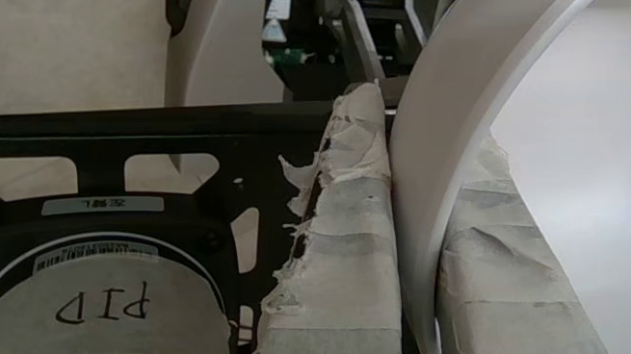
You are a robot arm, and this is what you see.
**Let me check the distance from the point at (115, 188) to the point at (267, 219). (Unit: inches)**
2.5

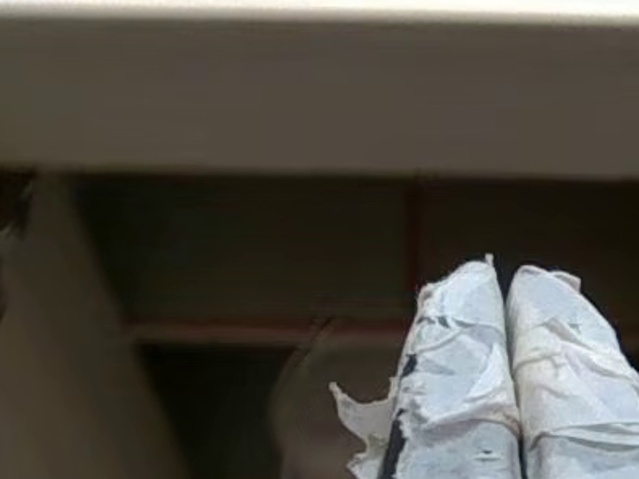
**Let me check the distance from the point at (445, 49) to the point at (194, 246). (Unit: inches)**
18.7

